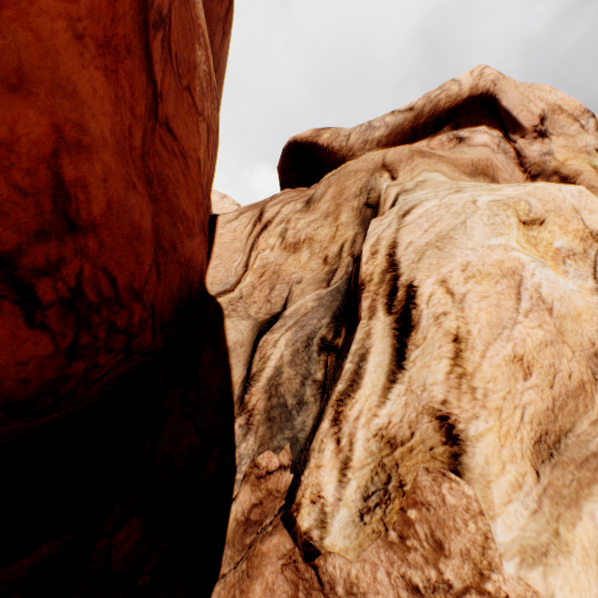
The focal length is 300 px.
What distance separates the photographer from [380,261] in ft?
12.4

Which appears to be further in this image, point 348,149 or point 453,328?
point 348,149

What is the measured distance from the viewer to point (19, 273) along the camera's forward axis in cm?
253

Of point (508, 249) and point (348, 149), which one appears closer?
point (508, 249)

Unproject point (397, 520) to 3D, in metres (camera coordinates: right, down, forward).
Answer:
(0.87, 1.95, 2.63)

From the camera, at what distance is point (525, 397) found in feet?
9.28

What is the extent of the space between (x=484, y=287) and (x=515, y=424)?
133 centimetres

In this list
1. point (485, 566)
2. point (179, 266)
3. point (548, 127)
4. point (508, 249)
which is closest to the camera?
point (485, 566)

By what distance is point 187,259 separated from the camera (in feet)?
16.6

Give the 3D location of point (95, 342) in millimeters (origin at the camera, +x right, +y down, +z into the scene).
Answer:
(-2383, 509, 3506)

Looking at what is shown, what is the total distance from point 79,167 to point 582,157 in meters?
11.7

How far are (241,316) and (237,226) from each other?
2.71m

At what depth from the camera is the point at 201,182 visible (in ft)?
17.6

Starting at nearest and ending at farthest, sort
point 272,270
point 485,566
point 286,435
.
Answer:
point 485,566
point 286,435
point 272,270

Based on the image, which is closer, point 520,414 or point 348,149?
point 520,414

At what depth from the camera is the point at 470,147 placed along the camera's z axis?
7.59 m

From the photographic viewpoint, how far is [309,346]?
185 inches

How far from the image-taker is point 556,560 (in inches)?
84.9

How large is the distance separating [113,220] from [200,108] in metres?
3.16

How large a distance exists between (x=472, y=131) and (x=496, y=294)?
23.5 ft

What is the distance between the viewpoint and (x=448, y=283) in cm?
307

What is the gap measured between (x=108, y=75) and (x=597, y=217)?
6465mm

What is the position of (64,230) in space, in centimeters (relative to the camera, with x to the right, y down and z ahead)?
(-207, -61, 265)
